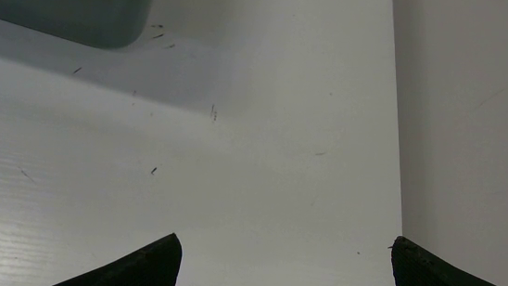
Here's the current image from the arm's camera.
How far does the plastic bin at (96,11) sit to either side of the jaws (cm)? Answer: left 14
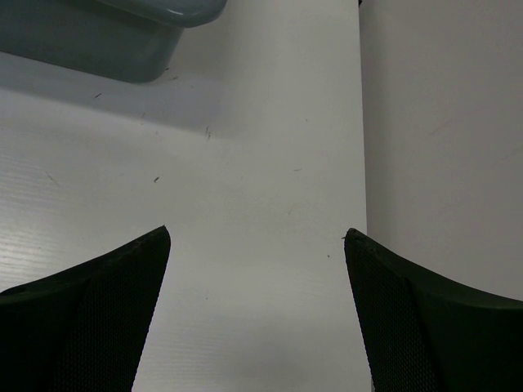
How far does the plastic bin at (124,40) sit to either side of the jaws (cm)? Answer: left 12
